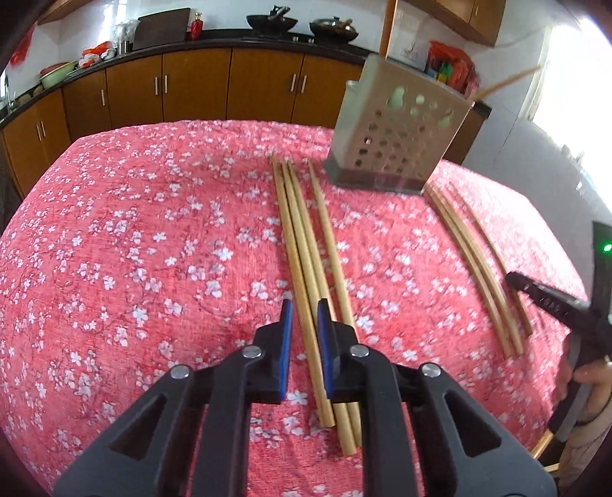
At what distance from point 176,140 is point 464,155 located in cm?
219.0

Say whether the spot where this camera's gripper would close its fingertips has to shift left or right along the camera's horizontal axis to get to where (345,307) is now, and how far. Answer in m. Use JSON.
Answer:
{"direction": "right", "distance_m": 0.026}

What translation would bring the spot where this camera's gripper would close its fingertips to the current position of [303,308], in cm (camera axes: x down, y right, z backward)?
(0.2, -0.1, -1.4)

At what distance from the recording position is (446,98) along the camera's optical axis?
0.167 m

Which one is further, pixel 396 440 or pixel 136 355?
pixel 136 355

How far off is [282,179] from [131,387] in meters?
0.220

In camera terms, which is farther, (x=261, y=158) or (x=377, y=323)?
(x=261, y=158)

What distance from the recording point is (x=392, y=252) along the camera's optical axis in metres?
0.198

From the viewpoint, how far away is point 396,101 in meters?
0.172

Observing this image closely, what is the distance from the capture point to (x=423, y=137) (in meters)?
0.208

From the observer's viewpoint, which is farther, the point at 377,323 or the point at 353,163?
the point at 353,163

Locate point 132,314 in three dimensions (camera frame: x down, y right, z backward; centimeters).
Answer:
(4.1, -11.0, -11.6)

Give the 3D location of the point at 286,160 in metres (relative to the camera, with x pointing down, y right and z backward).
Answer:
(-0.103, -0.022, -0.260)

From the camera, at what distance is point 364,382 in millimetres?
64

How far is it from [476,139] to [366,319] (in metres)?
2.179

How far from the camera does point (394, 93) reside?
6.47 inches

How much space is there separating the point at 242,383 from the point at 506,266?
342 mm

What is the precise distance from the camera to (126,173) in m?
0.199

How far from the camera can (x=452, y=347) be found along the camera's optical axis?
0.477ft

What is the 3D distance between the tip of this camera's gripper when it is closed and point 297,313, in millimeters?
16

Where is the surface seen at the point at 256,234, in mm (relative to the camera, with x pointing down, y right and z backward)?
(-12, -38, -180)

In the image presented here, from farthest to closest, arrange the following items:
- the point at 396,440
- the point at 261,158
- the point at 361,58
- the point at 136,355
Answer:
the point at 361,58 → the point at 261,158 → the point at 136,355 → the point at 396,440

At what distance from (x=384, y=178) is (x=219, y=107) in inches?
48.58

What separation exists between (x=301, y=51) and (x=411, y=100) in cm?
117.1

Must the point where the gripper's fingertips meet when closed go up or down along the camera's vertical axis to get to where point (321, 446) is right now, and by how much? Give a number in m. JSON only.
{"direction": "down", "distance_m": 0.071}

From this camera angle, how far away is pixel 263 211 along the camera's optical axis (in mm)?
199

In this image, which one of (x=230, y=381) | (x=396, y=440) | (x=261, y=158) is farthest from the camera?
(x=261, y=158)
